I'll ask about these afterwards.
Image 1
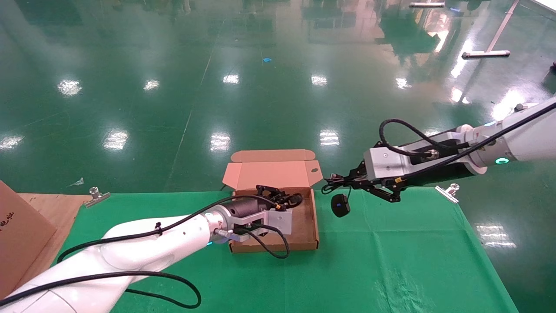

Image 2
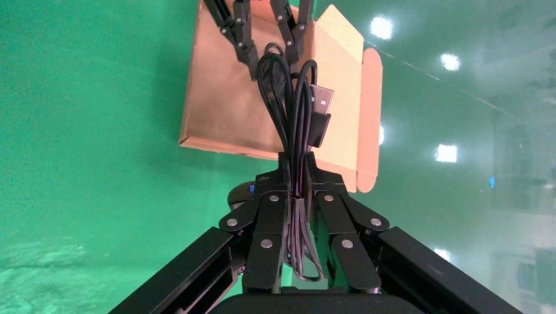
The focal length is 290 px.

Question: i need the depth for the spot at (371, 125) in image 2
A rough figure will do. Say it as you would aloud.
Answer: fifty-seven centimetres

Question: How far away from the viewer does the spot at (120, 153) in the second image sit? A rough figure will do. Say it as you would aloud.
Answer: thirty-five centimetres

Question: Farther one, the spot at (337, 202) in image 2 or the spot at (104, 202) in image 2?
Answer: the spot at (104, 202) in image 2

